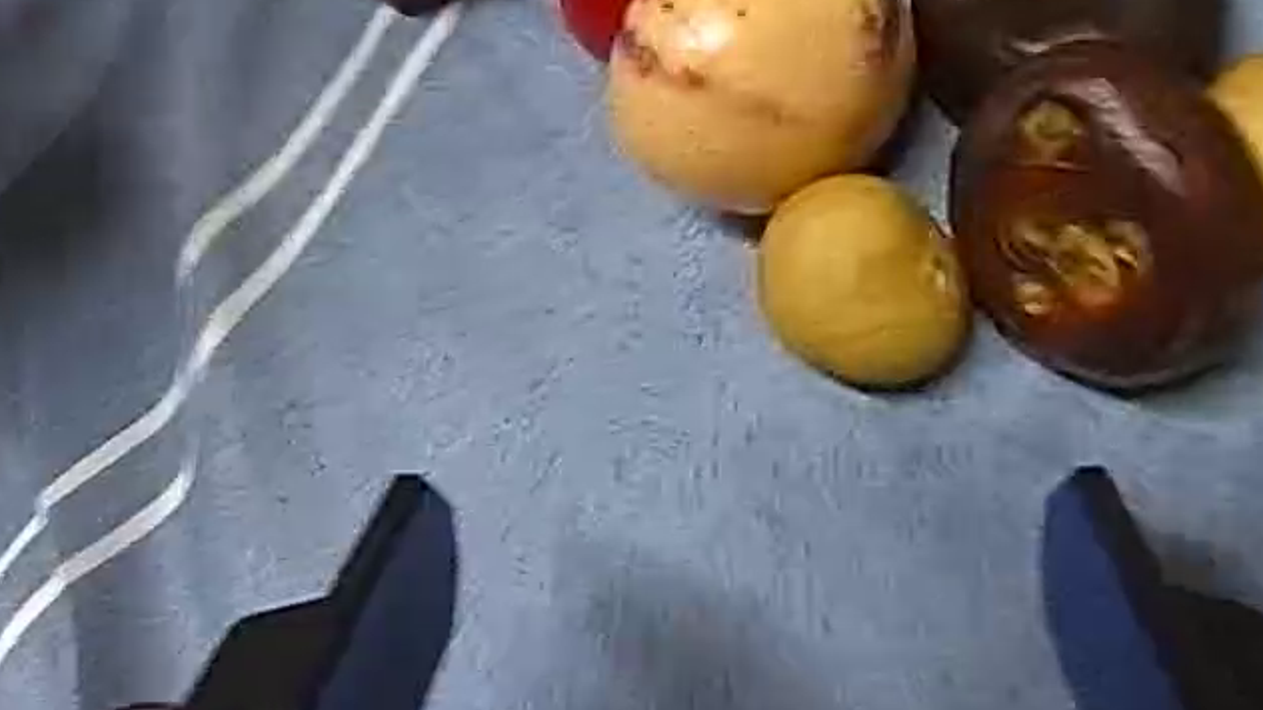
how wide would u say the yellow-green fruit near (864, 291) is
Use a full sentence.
To grasp the yellow-green fruit near (864, 291), the gripper must open about 2.6 centimeters.
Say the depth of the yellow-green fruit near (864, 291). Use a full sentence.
The scene depth at the yellow-green fruit near (864, 291) is 14.8 centimeters.
